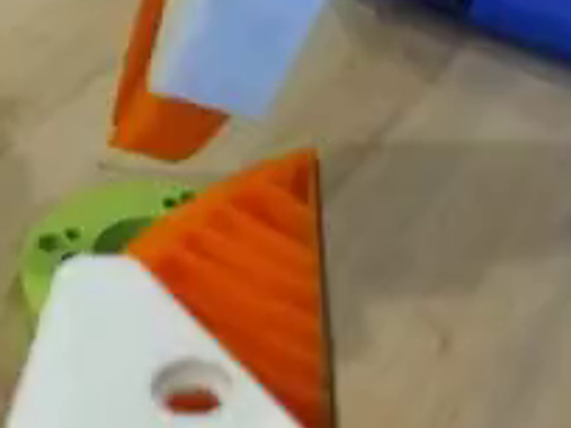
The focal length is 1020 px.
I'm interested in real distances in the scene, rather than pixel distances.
Please compute the straight-line distance between point [569, 337] and point [460, 149]. Roughly is fine. Tell me briefly.
The distance from point [569, 337] to point [460, 149] is 12 centimeters.
Please compute the straight-line distance between point [454, 43] and point [558, 303]. Roughly is fine. Tell me briefly.
The distance from point [454, 43] to point [558, 303] is 19 centimeters.
Please compute the straight-line distance between point [292, 283] and point [9, 149]. Roughly is fine. Tell me briefly.
The distance from point [292, 283] to point [9, 149] is 35 centimeters.
Give the depth of point [477, 370] relative to the camera. Roughly is fine. Tell me briefly.
The camera is separated from point [477, 370] by 38 centimeters.
